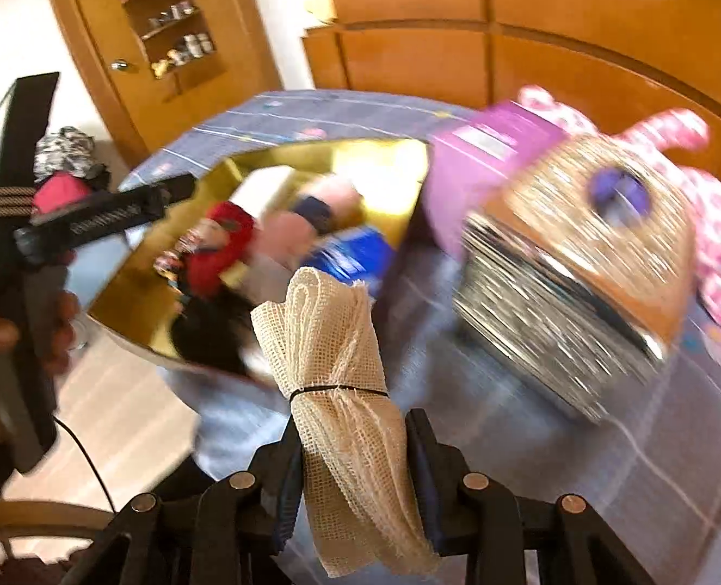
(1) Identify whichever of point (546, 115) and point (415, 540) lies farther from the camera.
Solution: point (546, 115)
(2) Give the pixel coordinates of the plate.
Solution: not in frame
